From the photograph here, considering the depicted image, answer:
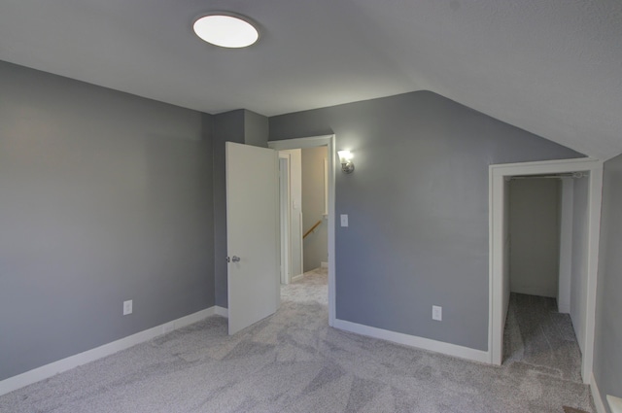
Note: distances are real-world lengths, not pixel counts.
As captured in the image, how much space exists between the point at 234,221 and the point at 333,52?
1.85m

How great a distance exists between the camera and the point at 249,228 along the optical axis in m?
3.42

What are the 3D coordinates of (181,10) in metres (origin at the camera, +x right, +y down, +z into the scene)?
(-0.65, -0.98, 1.61)

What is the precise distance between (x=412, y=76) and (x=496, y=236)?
1441 mm

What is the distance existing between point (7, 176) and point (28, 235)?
0.45 m

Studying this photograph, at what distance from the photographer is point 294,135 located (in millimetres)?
3646

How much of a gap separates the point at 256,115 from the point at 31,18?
214 centimetres

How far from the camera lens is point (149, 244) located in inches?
126

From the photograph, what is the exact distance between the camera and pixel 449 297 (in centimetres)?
282

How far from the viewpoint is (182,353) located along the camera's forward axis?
290cm

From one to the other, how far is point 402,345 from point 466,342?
1.80 ft

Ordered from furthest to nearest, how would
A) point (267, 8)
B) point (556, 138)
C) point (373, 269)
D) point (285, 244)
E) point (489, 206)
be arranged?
point (285, 244) → point (373, 269) → point (489, 206) → point (556, 138) → point (267, 8)

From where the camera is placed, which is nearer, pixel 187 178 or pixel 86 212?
pixel 86 212

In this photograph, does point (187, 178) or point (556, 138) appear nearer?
point (556, 138)

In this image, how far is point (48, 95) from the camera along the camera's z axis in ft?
8.20

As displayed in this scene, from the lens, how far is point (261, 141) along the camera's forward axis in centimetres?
377

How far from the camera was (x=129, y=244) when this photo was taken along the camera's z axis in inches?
119

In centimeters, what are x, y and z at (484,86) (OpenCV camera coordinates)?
(94, -65, 174)

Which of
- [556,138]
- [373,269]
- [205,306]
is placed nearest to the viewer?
[556,138]

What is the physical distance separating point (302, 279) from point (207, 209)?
87.5 inches

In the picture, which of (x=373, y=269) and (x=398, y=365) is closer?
(x=398, y=365)

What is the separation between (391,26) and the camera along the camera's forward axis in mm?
1482

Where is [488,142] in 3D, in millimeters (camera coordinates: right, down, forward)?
(1433, -518, 2605)
